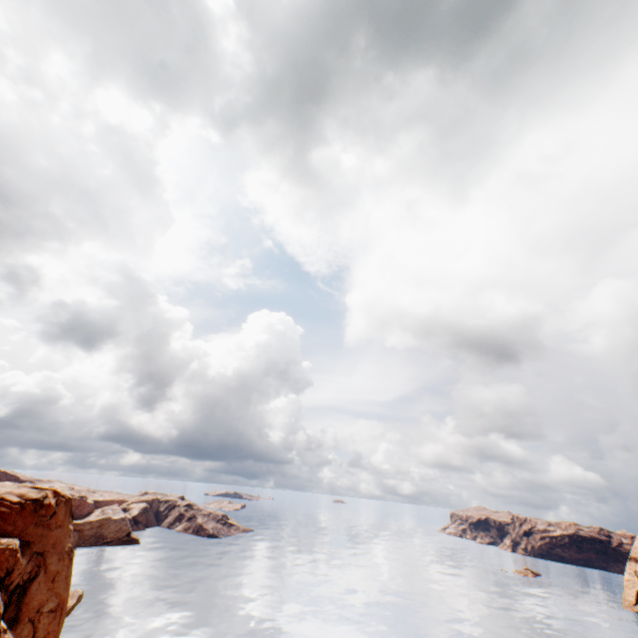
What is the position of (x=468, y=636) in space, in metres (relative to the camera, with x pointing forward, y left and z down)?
(58.44, -27.30, 58.16)

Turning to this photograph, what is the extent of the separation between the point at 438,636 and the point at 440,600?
22.0 metres

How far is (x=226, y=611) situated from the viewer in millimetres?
59000

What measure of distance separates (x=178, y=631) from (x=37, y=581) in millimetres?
26684

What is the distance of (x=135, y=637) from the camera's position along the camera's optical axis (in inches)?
1873

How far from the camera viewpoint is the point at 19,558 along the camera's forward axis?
3259 centimetres

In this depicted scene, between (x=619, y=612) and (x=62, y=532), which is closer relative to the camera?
(x=62, y=532)

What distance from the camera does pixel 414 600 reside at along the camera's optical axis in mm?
73938

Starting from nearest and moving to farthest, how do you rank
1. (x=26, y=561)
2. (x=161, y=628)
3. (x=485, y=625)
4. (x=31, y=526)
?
1. (x=26, y=561)
2. (x=31, y=526)
3. (x=161, y=628)
4. (x=485, y=625)

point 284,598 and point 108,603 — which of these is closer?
point 108,603

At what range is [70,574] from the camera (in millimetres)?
40156

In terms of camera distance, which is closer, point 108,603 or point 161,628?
point 161,628

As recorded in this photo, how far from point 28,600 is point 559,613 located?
104m

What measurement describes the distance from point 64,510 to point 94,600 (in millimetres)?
31709

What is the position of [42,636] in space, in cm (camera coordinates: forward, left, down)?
(3466, 3005, 3449)

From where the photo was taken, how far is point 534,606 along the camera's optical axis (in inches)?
3068

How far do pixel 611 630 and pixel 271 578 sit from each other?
245 feet

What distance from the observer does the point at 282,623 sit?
5641cm

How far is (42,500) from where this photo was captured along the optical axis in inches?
1515

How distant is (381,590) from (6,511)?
80.3 meters

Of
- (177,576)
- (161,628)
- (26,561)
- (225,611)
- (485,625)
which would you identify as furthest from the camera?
(177,576)

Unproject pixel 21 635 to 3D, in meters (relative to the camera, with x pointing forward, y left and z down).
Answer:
(32.66, 30.46, 32.40)

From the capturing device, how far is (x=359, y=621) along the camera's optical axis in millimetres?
60281
